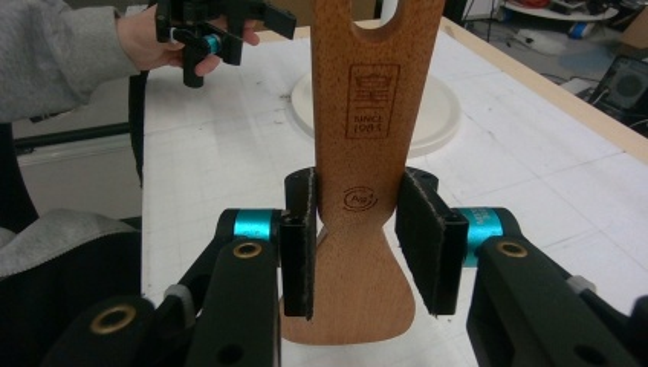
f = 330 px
lens-to-pixel (75, 58) distance ... 33.6 cm
pixel (329, 165) distance from pixel (515, 231) ... 5.0 cm
pixel (515, 231) depth (from camera) ... 7.7 cm
